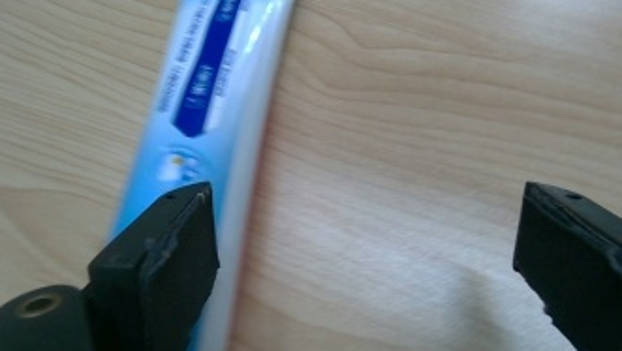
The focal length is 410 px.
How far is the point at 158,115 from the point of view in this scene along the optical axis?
132 mm

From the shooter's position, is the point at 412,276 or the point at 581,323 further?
the point at 412,276

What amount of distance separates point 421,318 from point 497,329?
0.022 metres

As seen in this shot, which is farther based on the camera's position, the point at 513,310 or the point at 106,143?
the point at 106,143

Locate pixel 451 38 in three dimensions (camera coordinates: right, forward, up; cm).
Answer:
(6.0, 17.2, 5.8)

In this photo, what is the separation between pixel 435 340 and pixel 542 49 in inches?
4.86

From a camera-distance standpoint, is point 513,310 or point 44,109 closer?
point 513,310

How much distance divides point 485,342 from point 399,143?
73 mm

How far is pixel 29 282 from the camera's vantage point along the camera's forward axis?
0.147 meters

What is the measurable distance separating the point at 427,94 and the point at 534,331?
0.092 metres

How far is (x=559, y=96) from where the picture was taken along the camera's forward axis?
151 mm

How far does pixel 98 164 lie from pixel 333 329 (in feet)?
0.373

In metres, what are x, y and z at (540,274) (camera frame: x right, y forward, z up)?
(0.048, 0.082, -0.021)

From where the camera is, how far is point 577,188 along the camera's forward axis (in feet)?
0.439

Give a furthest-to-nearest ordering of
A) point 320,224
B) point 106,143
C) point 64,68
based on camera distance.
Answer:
1. point 64,68
2. point 106,143
3. point 320,224

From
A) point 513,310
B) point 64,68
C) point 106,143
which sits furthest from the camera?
point 64,68

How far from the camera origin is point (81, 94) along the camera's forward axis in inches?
7.37

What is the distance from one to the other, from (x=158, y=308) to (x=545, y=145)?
138 mm

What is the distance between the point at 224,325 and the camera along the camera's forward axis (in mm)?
117

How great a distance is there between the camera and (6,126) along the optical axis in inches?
7.25

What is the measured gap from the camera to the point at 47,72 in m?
0.197

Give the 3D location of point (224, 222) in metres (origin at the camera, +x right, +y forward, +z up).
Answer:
(-0.024, 0.117, -0.013)

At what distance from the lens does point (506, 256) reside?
127 millimetres
